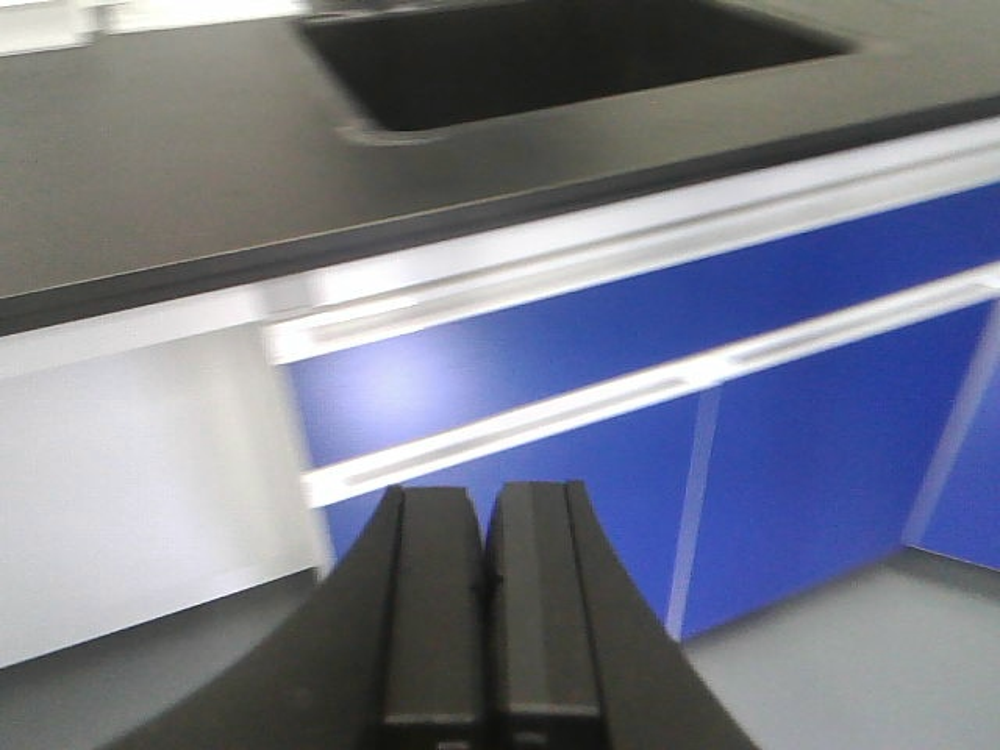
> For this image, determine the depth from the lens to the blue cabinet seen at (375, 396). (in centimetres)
59.2 centimeters
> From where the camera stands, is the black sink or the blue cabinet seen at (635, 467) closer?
The blue cabinet
